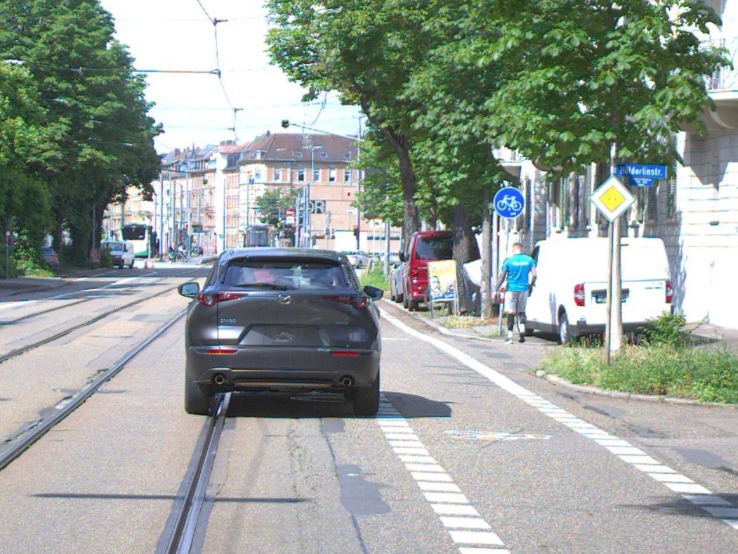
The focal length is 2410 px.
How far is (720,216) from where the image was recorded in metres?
49.1

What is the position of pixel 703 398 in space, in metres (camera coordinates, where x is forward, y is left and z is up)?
(26.62, -3.67, -1.33)

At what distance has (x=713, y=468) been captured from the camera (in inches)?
721

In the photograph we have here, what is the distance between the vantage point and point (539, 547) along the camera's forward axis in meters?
12.9

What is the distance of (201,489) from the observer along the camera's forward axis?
15395 millimetres

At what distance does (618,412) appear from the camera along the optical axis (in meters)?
24.6

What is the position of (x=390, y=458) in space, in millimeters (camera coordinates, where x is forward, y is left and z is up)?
(17990, -159, -1339)

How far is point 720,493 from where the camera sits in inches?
648

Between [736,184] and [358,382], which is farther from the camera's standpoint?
[736,184]

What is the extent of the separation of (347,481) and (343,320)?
497 centimetres

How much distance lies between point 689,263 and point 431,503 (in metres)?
37.3

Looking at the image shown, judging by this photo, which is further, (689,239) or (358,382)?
(689,239)

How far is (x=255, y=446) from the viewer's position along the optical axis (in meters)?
18.9

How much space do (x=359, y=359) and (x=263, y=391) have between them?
2.90 ft

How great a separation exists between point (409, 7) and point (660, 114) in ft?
62.7

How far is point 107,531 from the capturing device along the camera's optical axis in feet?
42.6

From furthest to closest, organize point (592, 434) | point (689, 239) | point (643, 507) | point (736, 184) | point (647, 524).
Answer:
point (689, 239), point (736, 184), point (592, 434), point (643, 507), point (647, 524)

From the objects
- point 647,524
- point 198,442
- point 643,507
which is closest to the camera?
point 647,524

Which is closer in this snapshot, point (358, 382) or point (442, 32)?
point (358, 382)

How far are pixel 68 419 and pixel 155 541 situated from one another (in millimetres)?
8810

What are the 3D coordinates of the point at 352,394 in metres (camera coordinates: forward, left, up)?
(21.39, 0.15, -1.04)

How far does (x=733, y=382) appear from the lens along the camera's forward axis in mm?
26473

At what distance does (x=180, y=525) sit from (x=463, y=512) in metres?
1.92
